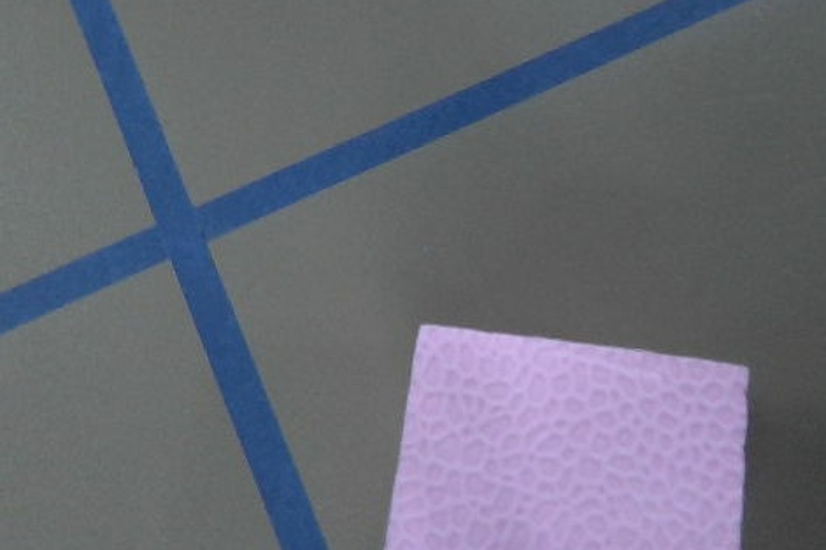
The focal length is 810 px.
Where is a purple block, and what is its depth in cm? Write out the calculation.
Position in the image: (570, 487)
Edges: (396, 481), (741, 502)
Apparent size = √((741 − 396)² + (502 − 481)²) = 346 px
Real size ≈ 6.7 cm
Depth = focal length × real size / apparent size = 810 × 6.7 / 346 = 15.7 cm
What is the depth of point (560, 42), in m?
0.22
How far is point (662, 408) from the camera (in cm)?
16.0
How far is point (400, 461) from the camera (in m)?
0.16
